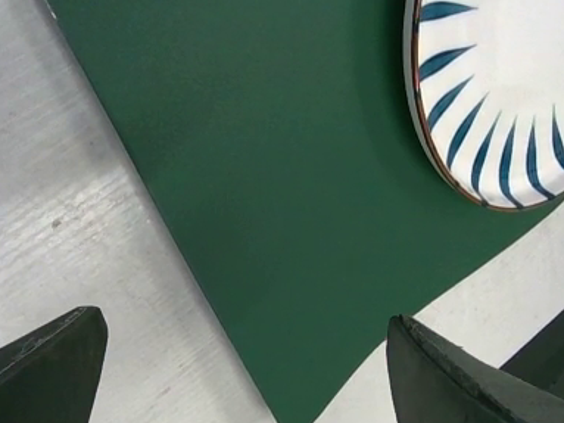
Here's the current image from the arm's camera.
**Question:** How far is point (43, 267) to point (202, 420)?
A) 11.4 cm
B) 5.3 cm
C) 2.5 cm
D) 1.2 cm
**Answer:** A

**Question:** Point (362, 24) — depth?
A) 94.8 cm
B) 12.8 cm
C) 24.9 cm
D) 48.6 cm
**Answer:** C

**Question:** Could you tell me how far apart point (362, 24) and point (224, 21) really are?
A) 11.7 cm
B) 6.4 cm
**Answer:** B

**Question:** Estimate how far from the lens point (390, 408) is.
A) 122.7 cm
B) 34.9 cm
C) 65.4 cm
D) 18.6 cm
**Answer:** B

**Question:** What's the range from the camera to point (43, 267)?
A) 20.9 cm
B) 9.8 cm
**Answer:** A

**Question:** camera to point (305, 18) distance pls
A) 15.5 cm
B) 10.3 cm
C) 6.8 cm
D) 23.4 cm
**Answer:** D

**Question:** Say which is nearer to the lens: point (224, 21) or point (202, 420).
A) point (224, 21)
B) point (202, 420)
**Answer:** A

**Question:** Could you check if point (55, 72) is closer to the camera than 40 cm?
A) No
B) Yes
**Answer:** B

